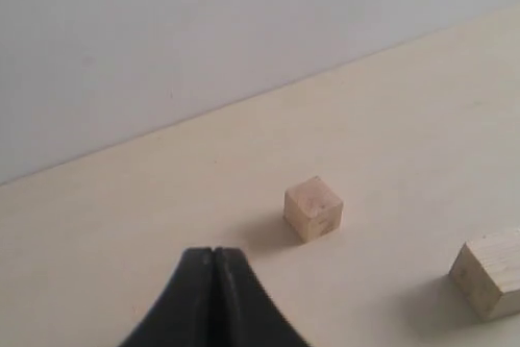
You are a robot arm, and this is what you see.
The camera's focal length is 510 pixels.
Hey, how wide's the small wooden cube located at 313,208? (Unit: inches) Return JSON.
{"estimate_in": 2.1}

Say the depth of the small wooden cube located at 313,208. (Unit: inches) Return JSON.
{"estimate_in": 18.3}

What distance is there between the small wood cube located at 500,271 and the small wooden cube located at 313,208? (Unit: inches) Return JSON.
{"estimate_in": 6.0}

